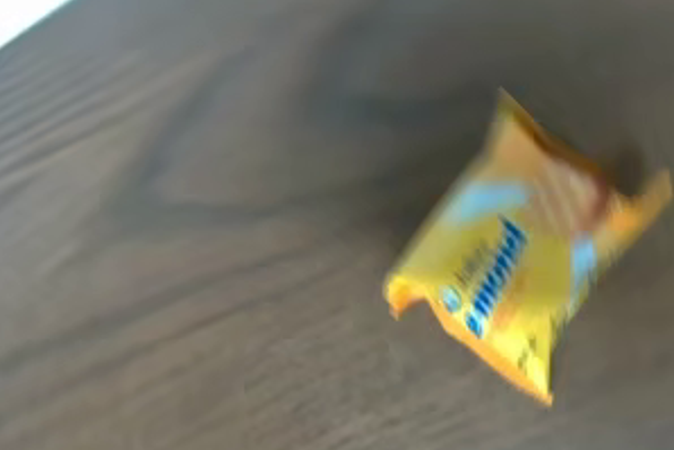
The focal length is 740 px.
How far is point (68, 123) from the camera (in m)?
0.30
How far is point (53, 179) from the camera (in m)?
0.30
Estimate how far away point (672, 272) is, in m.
0.23
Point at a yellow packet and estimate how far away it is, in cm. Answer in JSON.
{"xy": [532, 225], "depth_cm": 21.0}
